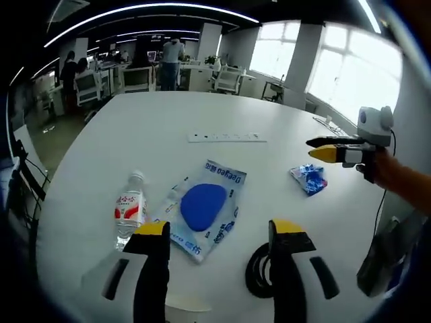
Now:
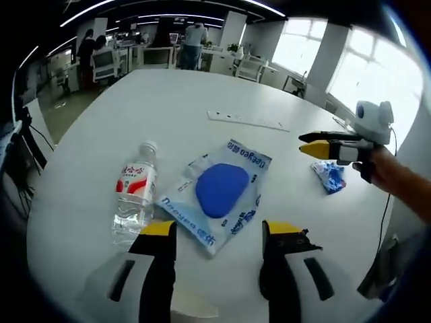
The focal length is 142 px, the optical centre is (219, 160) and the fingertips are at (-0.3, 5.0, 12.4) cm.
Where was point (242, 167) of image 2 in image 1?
[220, 184]
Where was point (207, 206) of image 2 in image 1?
[191, 222]
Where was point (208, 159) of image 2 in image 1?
[189, 181]
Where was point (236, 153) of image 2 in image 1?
[214, 172]
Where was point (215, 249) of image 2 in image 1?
[202, 257]
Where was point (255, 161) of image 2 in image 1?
[231, 177]
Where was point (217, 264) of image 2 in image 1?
[204, 270]
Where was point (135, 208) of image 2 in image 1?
[132, 229]
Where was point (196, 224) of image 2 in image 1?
[184, 237]
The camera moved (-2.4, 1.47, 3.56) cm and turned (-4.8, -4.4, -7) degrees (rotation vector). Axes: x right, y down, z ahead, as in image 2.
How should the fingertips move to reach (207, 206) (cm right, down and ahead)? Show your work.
In image 1: (191, 222)
Lens distortion: too large to triangulate
Estimated depth ~ 19.8 cm
Right of the camera ~ -1.8 cm
Down from the camera ~ 6.7 cm
Offset = (right, down, depth) - fingertips = (-1.8, 6.7, 19.8) - (-0.3, 5.0, 12.4) = (-1.5, 1.7, 7.4) cm
Is that point where the fingertips would close? no
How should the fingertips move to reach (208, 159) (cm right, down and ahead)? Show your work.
In image 1: (189, 181)
Lens distortion: small
With the camera's turn undone = (189, 181) rotated by (4.8, 4.4, 7) degrees = (199, 166)
Shift in x = 199 - 208 = -9 px, too small to triangulate
Estimated depth ~ 25.9 cm
Right of the camera = (x - centre x) * depth / focal length = (208 - 219) * 25.9 / 142 = -2.0 cm
Down from the camera = (y - centre y) * depth / focal length = (159 - 160) * 25.9 / 142 = -0.2 cm
Offset = (right, down, depth) - fingertips = (-2.0, -0.2, 25.9) - (-0.3, 5.0, 12.4) = (-1.7, -5.2, 13.5) cm
Is that point where the fingertips would close? no
